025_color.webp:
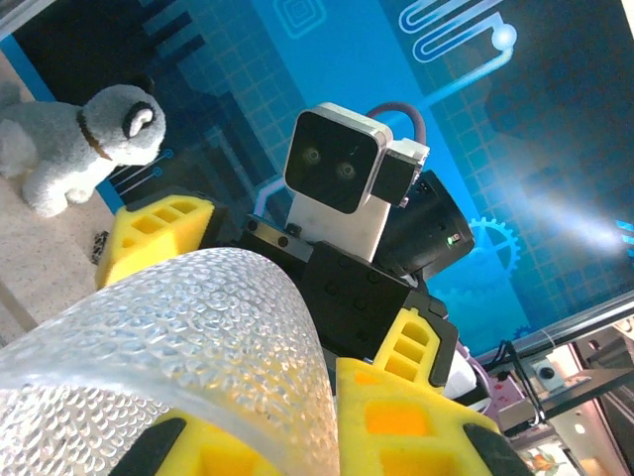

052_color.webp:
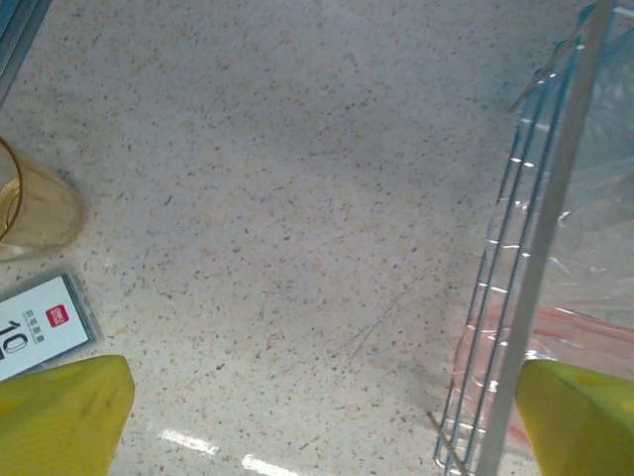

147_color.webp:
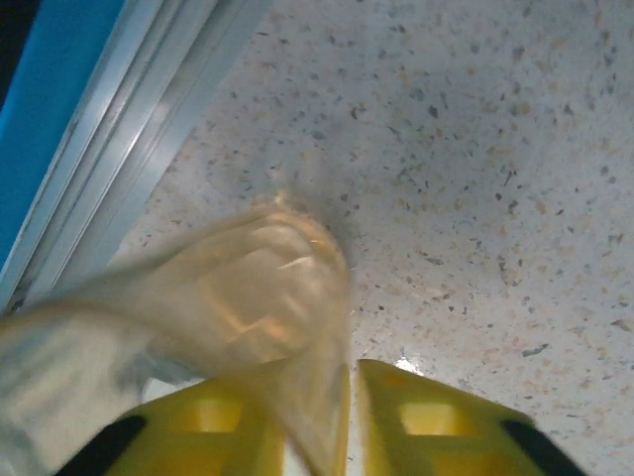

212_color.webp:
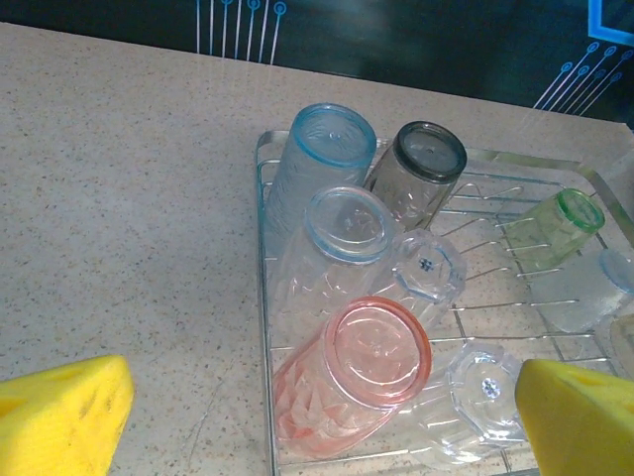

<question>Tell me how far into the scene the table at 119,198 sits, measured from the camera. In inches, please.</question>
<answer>15.9 inches.</answer>
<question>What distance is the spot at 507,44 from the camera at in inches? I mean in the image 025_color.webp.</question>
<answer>25.6 inches.</answer>
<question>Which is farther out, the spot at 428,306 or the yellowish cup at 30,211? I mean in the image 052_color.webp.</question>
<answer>The spot at 428,306.</answer>
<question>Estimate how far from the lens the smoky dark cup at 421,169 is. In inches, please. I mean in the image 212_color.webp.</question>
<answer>11.5 inches.</answer>
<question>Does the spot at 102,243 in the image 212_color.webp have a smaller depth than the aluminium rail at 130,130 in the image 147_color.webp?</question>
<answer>No.</answer>
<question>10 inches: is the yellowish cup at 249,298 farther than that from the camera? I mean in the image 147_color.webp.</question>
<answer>No.</answer>
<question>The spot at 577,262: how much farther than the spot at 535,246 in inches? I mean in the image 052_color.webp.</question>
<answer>4.5 inches.</answer>
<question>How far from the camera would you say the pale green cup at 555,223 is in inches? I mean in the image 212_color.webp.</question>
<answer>16.3 inches.</answer>
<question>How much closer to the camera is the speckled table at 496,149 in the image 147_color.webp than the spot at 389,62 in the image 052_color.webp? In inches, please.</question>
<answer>7.3 inches.</answer>
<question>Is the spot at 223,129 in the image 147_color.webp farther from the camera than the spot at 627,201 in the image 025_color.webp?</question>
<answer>No.</answer>
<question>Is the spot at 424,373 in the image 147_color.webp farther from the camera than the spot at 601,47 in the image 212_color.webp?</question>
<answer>No.</answer>
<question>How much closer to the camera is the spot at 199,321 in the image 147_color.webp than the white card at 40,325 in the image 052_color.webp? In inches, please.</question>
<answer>3.9 inches.</answer>
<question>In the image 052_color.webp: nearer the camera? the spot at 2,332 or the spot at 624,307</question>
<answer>The spot at 2,332.</answer>
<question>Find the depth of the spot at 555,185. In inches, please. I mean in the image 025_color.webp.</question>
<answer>27.6 inches.</answer>
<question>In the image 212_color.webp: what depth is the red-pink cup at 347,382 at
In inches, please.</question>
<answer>7.5 inches.</answer>
